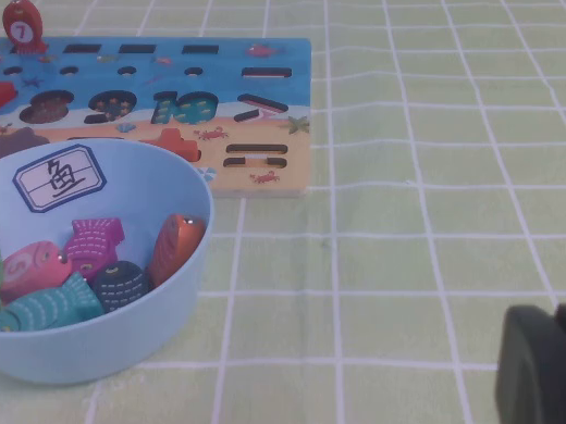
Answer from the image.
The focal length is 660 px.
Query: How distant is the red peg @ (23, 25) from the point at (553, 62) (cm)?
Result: ~36.6 cm
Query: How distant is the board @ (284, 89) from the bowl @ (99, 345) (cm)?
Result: ~24.1 cm
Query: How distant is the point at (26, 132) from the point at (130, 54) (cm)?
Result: ~11.1 cm
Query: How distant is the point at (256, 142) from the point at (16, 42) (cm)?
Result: ~21.0 cm
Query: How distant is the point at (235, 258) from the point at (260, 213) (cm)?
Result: ~3.4 cm
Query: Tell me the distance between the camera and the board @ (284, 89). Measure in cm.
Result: ~43.0 cm
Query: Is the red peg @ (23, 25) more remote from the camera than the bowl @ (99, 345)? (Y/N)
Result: Y
